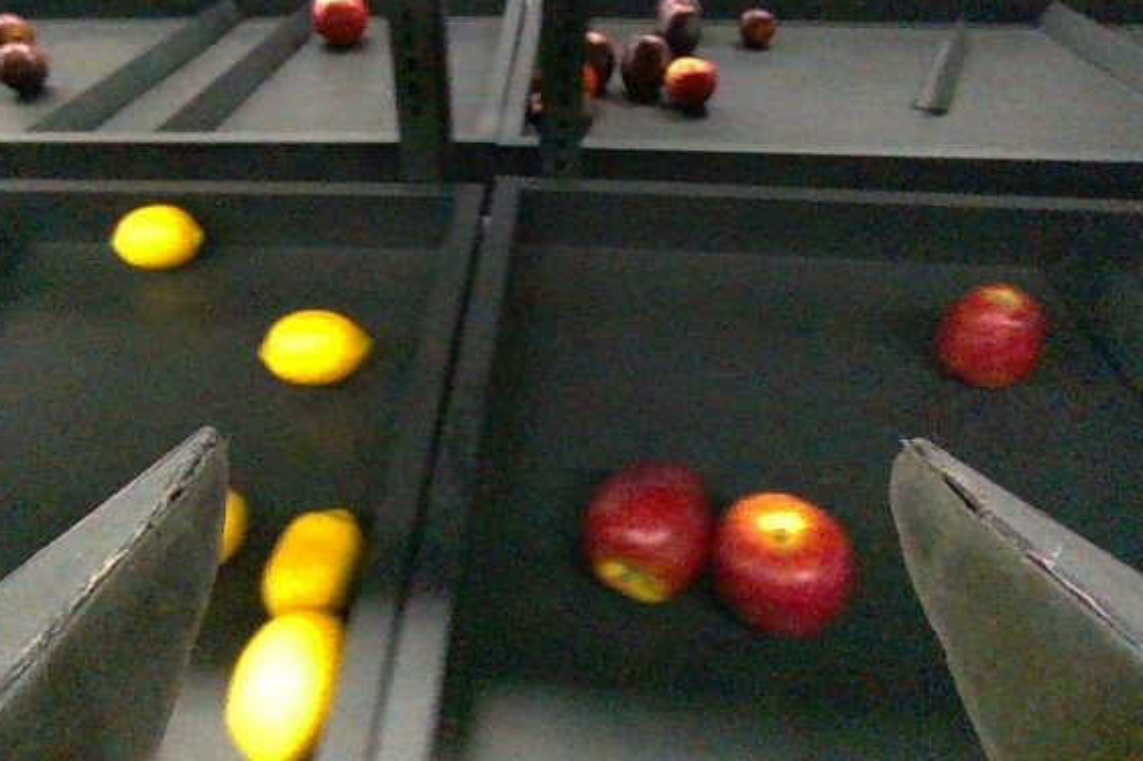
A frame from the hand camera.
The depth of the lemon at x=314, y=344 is 27.4 inches.
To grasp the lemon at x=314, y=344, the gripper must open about 3.2 inches.
